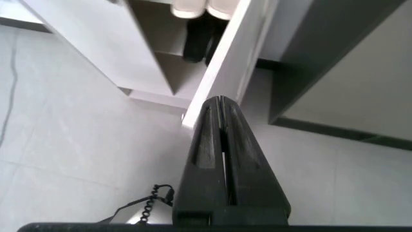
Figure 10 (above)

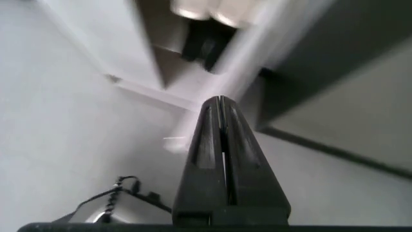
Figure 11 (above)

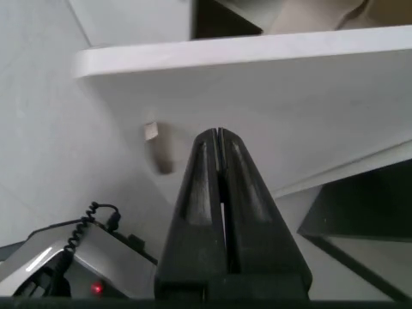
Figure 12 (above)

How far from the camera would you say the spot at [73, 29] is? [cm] 92.6 cm
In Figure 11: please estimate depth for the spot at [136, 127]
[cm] 96.5 cm
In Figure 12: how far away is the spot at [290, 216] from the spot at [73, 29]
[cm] 98.0 cm
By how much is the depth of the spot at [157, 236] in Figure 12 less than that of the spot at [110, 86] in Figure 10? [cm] 31.3 cm
